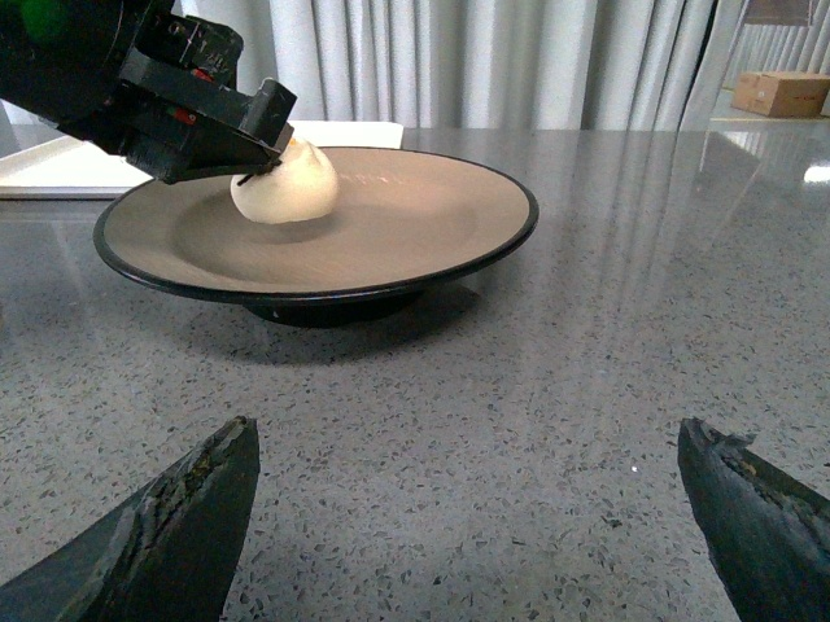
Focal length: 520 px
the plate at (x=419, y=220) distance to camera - 32.1 cm
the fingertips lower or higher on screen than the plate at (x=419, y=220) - lower
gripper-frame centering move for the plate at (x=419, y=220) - 0.6 cm to the left, then 3.9 cm down
